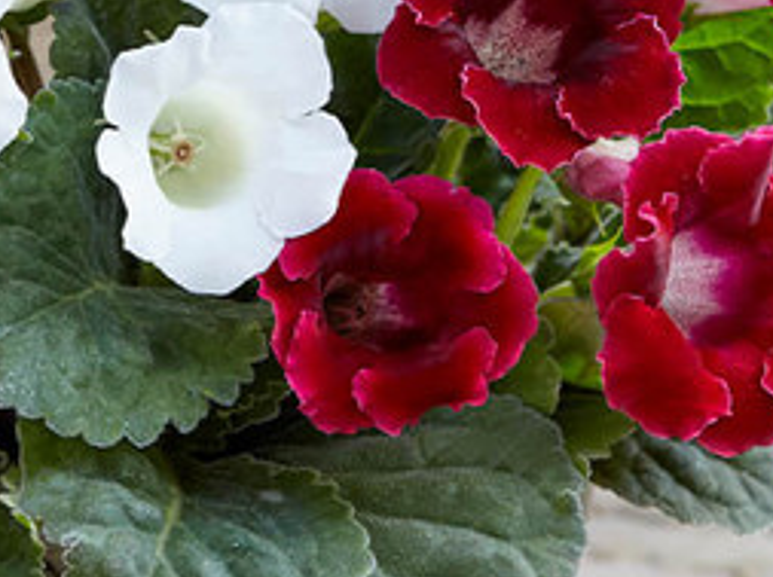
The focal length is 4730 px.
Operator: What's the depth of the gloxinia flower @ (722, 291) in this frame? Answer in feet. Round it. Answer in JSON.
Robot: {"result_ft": 4}
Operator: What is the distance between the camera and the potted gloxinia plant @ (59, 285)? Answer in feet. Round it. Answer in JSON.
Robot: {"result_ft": 4}
